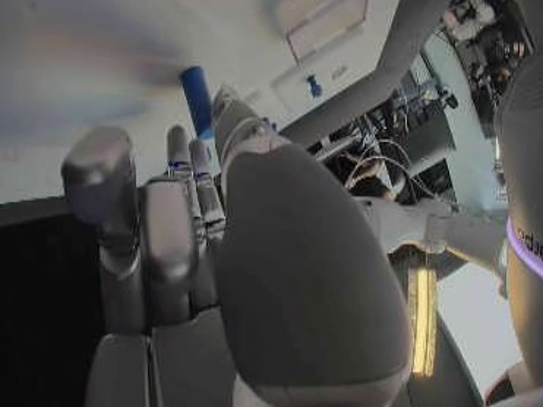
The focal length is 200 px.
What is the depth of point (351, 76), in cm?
27.1
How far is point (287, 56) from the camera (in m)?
0.171
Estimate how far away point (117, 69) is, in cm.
9.3
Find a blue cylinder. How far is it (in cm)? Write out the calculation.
Position in the image: (198, 95)
Endpoints: (190, 68), (208, 136)
Apparent size = sqrt((208 - 190)^2 + (136 - 68)^2) = 70 px
Real size: about 4.1 cm
Distance from the camera = focal length * real size / apparent size = 200 * 4.1 / 70 = 11.7 cm
